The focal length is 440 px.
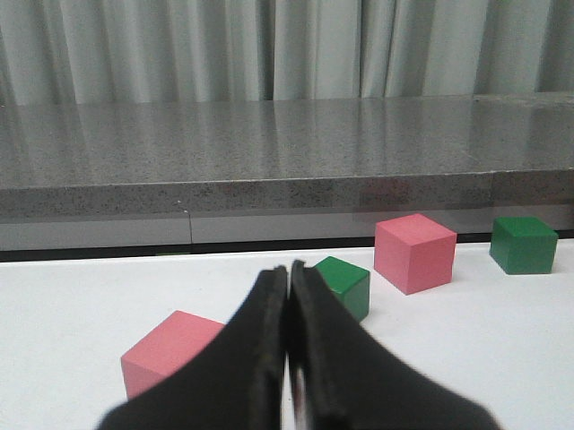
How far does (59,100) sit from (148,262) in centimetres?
78.9

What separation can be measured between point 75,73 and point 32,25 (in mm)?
144

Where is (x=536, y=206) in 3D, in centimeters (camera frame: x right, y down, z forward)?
(31.0, 1.4, 55.3)

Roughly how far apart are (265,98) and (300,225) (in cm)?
66.6

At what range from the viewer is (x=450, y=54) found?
1.146 metres

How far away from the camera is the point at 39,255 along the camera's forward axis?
0.554 metres

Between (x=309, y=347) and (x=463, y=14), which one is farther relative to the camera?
(x=463, y=14)

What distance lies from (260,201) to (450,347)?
0.262 metres

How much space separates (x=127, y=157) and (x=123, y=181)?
11.6 cm

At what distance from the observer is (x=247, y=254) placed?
0.553 meters

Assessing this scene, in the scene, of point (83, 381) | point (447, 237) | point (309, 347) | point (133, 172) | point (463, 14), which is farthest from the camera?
point (463, 14)

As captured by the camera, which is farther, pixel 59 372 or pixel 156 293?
pixel 156 293

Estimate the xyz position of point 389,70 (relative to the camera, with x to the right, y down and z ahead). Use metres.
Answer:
(0.260, -0.319, 1.128)

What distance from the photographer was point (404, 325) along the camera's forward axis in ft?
1.378

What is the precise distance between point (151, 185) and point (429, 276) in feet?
1.087

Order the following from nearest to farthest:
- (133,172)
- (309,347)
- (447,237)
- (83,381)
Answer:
1. (309,347)
2. (83,381)
3. (447,237)
4. (133,172)

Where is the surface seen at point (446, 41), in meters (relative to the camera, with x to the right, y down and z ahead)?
(0.408, -0.396, 1.141)

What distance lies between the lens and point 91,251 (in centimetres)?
56.0

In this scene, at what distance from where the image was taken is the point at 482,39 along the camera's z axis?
112.1 cm

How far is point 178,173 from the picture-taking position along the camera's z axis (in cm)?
56.1

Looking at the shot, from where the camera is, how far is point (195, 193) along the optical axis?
53.0 cm

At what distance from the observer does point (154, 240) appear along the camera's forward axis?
55.8cm

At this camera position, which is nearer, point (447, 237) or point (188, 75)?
point (447, 237)
